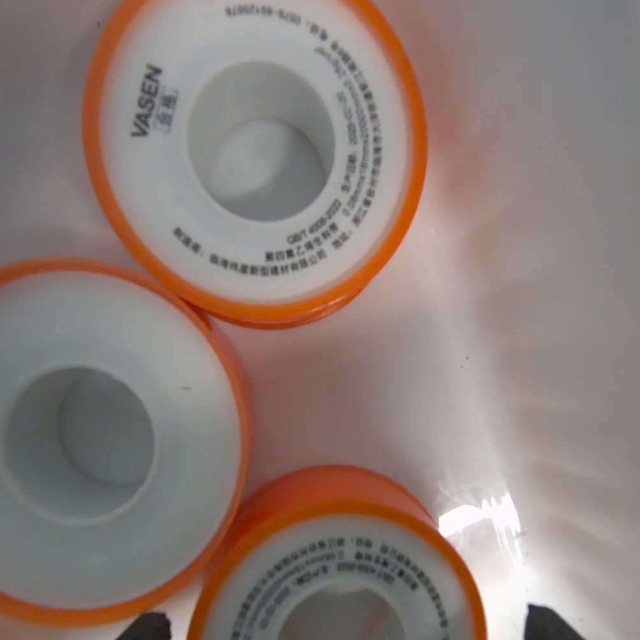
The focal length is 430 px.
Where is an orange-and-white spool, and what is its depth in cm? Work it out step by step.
Pixel: (236, 44)
Edge pixels: (84, 144), (426, 144)
Span in pixels = 426 - 84 = 342 px
Real span ~ 6.9 cm
Depth = focal length * real span / span in pixels = 430 * 6.9 / 342 = 8.7 cm
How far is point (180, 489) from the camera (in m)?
0.090
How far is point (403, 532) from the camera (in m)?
0.093
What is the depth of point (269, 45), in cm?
8.8
